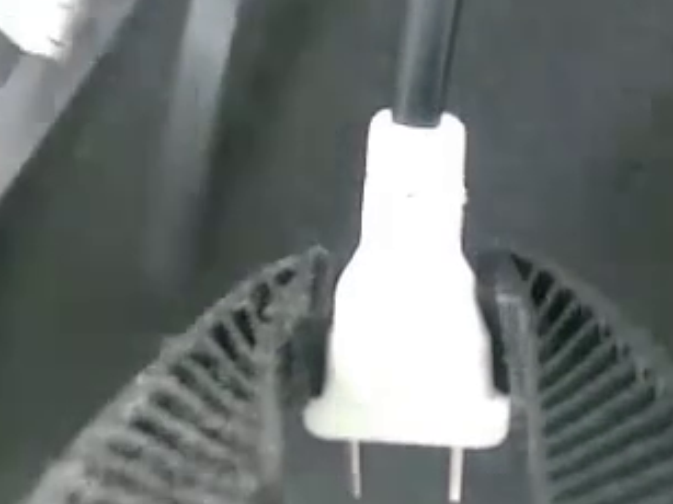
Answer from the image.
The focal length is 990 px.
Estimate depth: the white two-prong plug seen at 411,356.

11.8 cm.

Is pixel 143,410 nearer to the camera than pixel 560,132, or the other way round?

Pixel 143,410.

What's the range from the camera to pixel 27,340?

18.9 cm.

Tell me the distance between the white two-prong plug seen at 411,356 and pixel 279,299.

1.7 cm.

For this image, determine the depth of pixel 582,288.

11.5 cm.

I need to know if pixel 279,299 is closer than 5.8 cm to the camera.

No.

